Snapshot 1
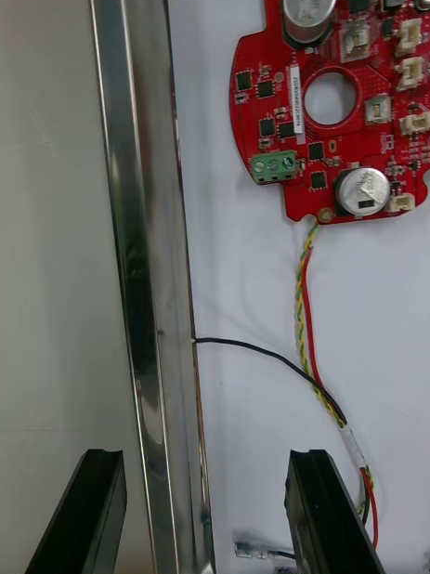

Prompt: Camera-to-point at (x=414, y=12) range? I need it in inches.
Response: It's 5 in away.

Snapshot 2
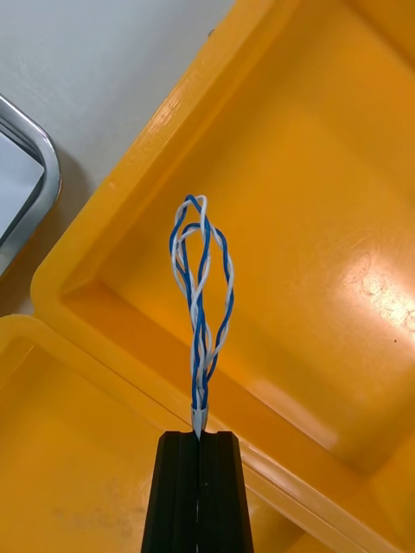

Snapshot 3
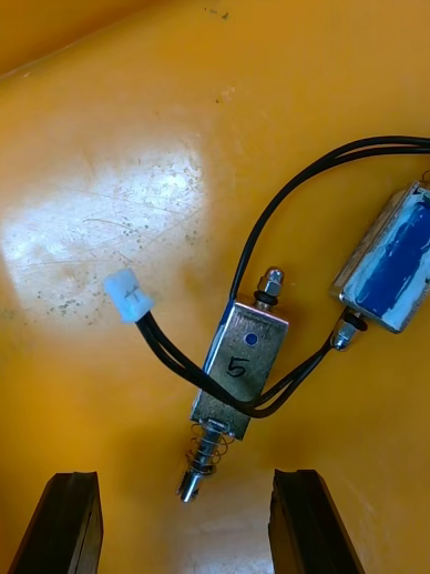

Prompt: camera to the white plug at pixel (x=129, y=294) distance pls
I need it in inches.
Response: It's roughly 3 in from the lens.

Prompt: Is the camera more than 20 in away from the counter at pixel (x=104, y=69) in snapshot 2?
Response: No

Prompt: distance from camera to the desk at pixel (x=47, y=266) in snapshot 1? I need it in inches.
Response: It's 6 in away.

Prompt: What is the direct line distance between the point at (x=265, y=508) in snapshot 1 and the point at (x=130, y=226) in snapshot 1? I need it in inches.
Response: Roughly 6 in.

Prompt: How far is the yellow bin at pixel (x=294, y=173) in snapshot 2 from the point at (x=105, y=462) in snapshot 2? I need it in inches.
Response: ~11 in

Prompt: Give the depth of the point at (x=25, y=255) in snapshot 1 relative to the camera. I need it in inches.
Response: About 6 in from the camera.

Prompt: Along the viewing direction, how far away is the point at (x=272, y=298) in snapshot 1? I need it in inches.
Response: Roughly 6 in.

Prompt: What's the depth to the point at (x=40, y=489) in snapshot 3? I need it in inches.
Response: 5 in or so.

